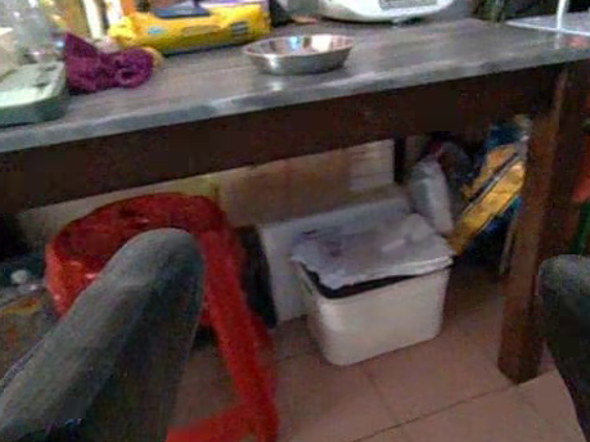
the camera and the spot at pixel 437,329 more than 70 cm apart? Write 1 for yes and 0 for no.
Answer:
1
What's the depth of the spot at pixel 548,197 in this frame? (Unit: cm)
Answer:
The depth is 84.0 cm.
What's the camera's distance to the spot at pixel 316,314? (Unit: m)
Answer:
1.111 m or so.
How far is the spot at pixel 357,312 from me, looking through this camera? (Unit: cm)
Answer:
It's roughly 109.5 cm from the lens.
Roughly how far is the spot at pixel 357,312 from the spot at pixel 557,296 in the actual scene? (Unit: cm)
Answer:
Looks like 102.6 cm.
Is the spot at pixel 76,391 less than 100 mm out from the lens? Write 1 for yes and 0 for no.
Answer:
1
